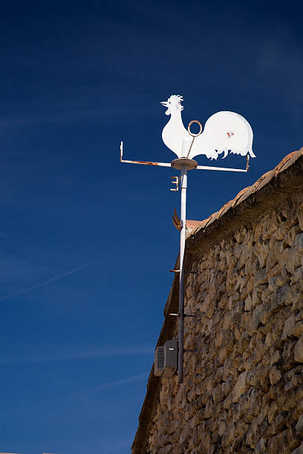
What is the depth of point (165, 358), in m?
5.875
